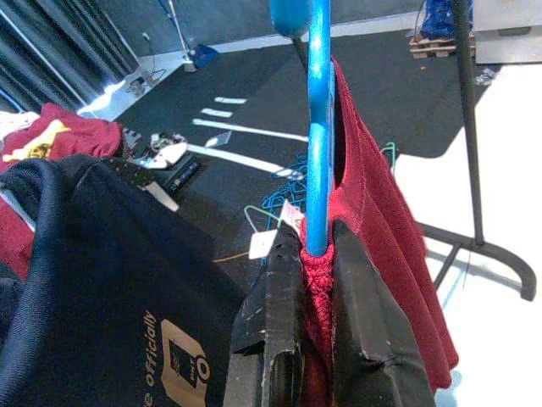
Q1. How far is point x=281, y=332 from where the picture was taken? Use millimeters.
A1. Its depth is about 62 mm.

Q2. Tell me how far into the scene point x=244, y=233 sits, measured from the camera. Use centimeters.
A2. 121.1 cm or so.

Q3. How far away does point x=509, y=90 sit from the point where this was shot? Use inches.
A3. Looks like 46.1 in.

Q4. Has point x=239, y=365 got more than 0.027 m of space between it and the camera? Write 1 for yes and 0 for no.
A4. 1

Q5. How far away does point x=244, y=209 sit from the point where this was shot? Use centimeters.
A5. About 129.0 cm.

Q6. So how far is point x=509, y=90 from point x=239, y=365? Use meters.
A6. Around 1.438 m, point to point.

